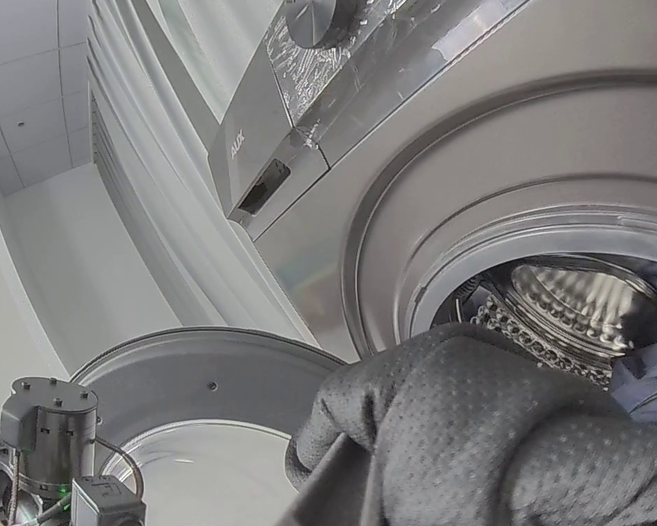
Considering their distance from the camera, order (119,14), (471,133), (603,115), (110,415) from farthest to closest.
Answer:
1. (119,14)
2. (110,415)
3. (471,133)
4. (603,115)

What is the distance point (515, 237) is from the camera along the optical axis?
0.183 metres

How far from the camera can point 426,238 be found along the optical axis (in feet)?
0.810

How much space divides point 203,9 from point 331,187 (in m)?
1.343

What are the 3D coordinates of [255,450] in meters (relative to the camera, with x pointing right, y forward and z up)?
(-0.075, 0.339, -0.182)

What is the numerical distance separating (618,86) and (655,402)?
1.229 ft

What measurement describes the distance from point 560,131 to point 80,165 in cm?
526.1

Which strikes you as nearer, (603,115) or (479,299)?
(603,115)

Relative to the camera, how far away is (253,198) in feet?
1.224

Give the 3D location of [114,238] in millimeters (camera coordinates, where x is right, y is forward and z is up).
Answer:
(-2483, 3980, 217)

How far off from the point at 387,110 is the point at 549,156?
9.6 centimetres

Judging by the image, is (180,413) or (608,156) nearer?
(608,156)

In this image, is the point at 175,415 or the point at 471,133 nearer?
the point at 471,133

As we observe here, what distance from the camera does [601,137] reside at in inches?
4.98

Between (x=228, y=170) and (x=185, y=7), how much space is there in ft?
4.374

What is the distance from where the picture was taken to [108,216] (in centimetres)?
401.7

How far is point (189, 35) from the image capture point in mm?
1304

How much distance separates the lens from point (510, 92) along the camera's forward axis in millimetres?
141

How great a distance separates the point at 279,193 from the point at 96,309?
4250mm

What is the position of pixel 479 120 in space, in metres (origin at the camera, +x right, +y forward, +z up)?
(0.077, 0.166, 0.074)

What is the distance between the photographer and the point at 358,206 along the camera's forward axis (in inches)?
10.41

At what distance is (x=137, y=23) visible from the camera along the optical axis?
5.338 feet

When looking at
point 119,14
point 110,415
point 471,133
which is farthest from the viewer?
point 119,14
